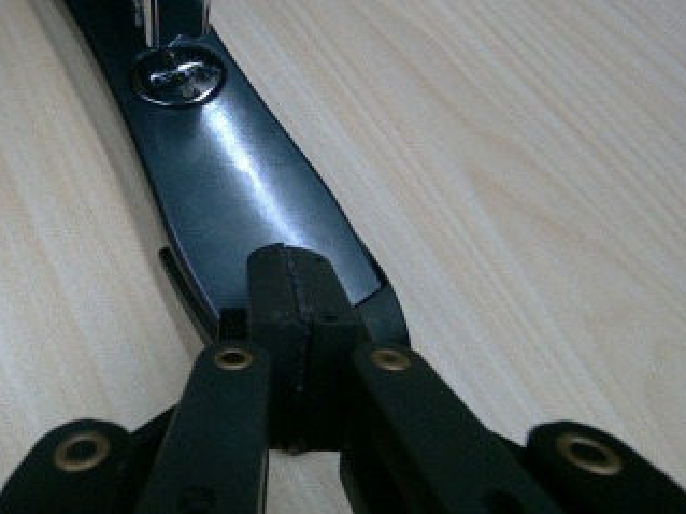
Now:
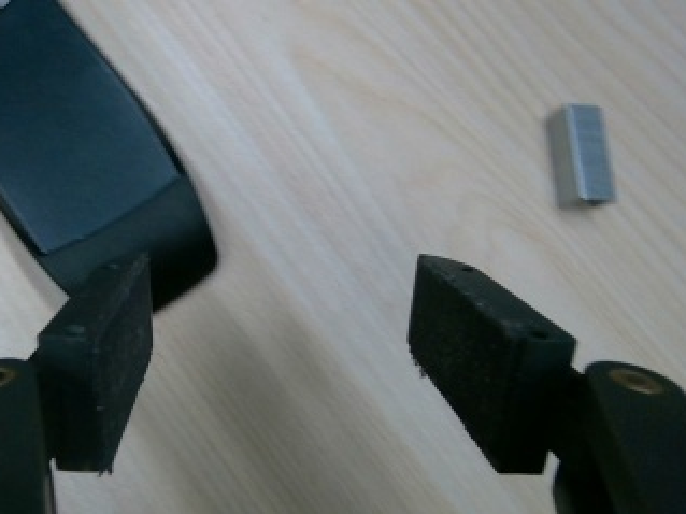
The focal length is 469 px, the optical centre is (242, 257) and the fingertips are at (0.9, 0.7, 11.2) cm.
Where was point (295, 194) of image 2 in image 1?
[480, 317]
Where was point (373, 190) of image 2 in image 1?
[560, 323]
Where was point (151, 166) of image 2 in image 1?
[356, 273]
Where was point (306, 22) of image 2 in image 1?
[481, 144]
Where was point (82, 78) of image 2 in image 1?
[283, 173]
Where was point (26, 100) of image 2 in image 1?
[226, 186]
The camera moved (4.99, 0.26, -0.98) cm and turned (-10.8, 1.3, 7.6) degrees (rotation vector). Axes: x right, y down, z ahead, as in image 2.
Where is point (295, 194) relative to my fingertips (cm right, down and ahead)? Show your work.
Match in image 1: (480, 317)
Lens distortion: small
Corrected for the turn = (480, 317) rotated by (10.8, -1.3, -7.6) degrees = (467, 197)
Parallax in x = 467 − 295 = 172 px
Pixels from centre = 467 − 242 = 225 px
Depth = (focal length × move right − pixels from centre × move ahead) / parallax = (469 × 4.99 − 225 × (-0.98)) / 172 = (2340.31 − (-220.5)) / 172 = 2560.81 / 172 = 14.9 cm
Right of the camera = (x − centre x) × depth / focal length = (295 − 242) × 14.9 / 469 = 1.7 cm
Down from the camera = (y − centre y) × depth / focal length = (194 − 257) × 14.9 / 469 = -2.0 cm
From the fingertips = (right, down, depth) − fingertips = (1.7, -2.0, 14.9) − (0.9, 0.7, 11.2) = (0.8, -2.7, 3.7) cm
Between the fingers? no
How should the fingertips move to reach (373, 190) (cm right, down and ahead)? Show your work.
Match in image 1: (560, 323)
Lens distortion: small
Corrected for the turn = (560, 323) rotated by (10.8, -1.3, -7.6) degrees = (545, 193)
Parallax in x = 545 − 373 = 172 px
Pixels from centre = 545 − 242 = 303 px
Depth = (focal length × move right − pixels from centre × move ahead) / parallax = (469 × 4.99 − 303 × (-0.98)) / 172 = (2340.31 − (-296.94)) / 172 = 2637.25 / 172 = 15.3 cm
Right of the camera = (x − centre x) × depth / focal length = (373 − 242) × 15.3 / 469 = 4.3 cm
Down from the camera = (y − centre y) × depth / focal length = (190 − 257) × 15.3 / 469 = -2.2 cm
From the fingertips = (right, down, depth) − fingertips = (4.3, -2.2, 15.3) − (0.9, 0.7, 11.2) = (3.4, -2.9, 4.1) cm
Between the fingers? no
